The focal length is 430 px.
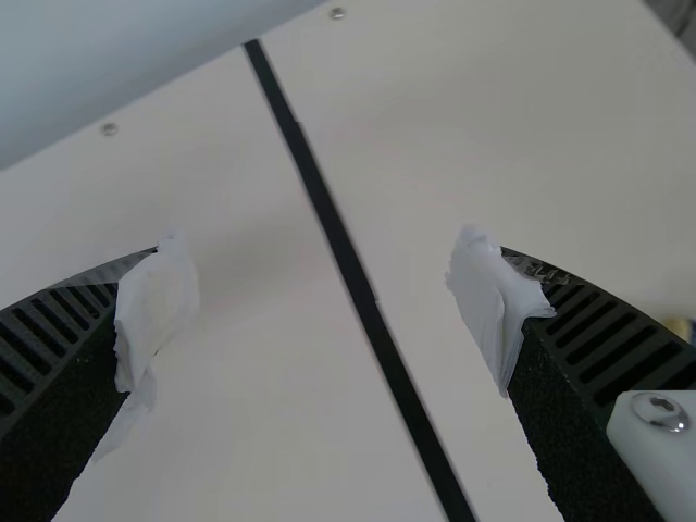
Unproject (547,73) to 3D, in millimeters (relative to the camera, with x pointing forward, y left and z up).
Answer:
(357, -168, 158)

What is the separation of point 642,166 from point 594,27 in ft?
0.435

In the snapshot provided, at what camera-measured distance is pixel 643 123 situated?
1.092ft

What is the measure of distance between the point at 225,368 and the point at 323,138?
0.212 metres

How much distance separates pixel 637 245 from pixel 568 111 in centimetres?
12.1

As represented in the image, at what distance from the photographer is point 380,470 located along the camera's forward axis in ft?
0.990

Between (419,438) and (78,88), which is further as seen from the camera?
(78,88)

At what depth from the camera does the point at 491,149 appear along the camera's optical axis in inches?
13.71

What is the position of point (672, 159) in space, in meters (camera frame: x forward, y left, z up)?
(0.322, -0.247, 0.077)

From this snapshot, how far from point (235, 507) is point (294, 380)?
0.332ft

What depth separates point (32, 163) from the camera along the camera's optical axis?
1.410 ft

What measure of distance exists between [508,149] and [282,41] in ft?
0.783

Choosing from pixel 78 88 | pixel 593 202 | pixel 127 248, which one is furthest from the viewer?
pixel 78 88

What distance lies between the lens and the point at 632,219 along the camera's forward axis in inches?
12.39

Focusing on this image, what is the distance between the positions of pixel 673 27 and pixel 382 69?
24.3 cm

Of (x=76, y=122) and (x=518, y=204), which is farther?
(x=76, y=122)

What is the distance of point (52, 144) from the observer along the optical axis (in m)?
0.432

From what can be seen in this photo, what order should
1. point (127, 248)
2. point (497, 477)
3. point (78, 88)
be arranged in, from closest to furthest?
1. point (497, 477)
2. point (127, 248)
3. point (78, 88)

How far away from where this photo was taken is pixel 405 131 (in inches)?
14.39

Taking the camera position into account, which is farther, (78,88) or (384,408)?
(78,88)

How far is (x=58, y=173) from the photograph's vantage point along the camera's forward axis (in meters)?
0.420

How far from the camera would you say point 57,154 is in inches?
16.81

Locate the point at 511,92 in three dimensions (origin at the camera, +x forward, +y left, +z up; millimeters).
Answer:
(358, -137, 141)
